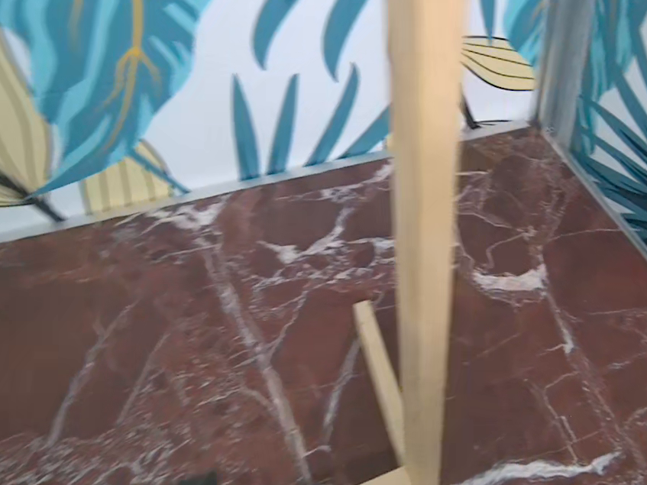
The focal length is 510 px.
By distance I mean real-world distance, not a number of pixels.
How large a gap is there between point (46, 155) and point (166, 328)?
0.202 metres

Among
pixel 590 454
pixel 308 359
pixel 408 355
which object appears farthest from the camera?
pixel 308 359

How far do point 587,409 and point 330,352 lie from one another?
194 mm

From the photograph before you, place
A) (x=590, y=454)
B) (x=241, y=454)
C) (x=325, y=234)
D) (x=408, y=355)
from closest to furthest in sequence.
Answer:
1. (x=408, y=355)
2. (x=590, y=454)
3. (x=241, y=454)
4. (x=325, y=234)

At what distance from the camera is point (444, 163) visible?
0.136m

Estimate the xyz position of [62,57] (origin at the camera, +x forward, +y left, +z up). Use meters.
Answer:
(0.487, 0.203, 0.144)

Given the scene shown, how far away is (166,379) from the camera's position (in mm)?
422

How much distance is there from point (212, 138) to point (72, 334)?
7.96 inches

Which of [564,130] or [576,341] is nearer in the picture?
[576,341]

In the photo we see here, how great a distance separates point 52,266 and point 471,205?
14.51 inches

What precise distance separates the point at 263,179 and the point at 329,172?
69 millimetres

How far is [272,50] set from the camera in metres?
0.507

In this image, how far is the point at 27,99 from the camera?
50.5 cm

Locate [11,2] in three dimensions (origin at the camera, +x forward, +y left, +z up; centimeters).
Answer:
(45.6, 22.4, 17.1)

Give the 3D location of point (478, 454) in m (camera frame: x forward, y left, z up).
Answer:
(0.336, -0.104, -0.132)

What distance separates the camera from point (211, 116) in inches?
21.25

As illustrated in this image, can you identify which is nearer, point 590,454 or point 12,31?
point 590,454

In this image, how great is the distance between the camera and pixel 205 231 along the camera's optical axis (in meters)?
0.520

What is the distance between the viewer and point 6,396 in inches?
17.09

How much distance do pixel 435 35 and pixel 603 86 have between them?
48.9 centimetres

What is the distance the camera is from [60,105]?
0.511 metres

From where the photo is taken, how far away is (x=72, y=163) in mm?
548
